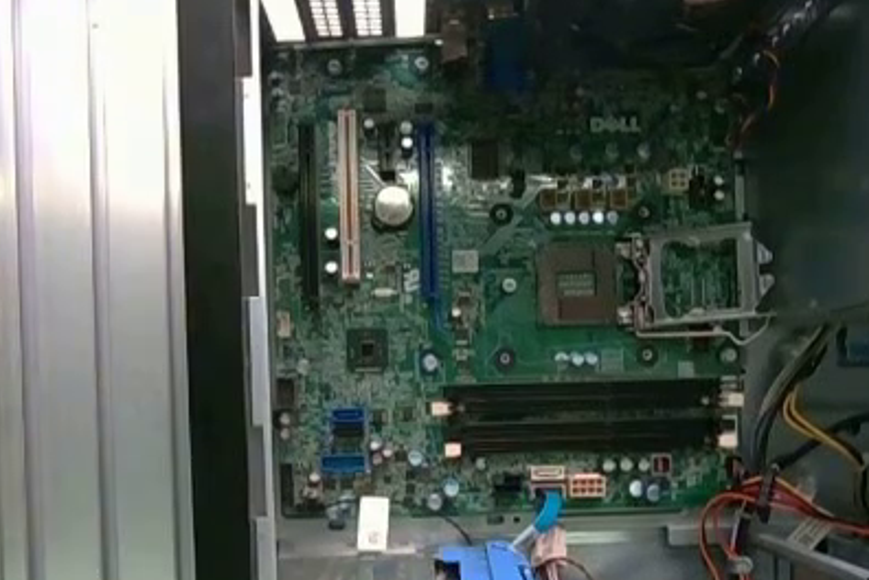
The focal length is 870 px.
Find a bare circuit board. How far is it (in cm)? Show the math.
Location: (499, 264)
Edges: (506, 95), (516, 507)
Size in pixels = √((516 − 506)² + (507 − 95)²) = 412 px
Actual size ≈ 21.4 cm
Depth = focal length × actual size ÷ size in pixels = 870 × 21.4 ÷ 412 = 45.2 cm
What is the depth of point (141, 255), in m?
0.464
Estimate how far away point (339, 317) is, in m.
0.448
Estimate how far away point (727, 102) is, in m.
0.451
